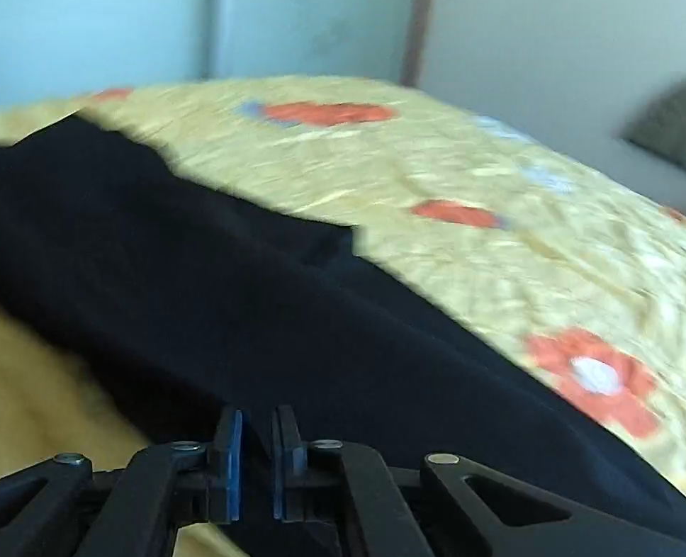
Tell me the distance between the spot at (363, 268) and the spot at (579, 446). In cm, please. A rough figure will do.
17 cm
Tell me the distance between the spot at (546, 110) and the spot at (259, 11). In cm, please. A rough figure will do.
87 cm
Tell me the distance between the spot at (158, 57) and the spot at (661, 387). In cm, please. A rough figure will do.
109 cm
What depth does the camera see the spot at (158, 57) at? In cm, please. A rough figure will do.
102 cm
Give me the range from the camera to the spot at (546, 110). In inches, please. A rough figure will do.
57 in
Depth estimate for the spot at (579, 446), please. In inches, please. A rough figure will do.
8 in
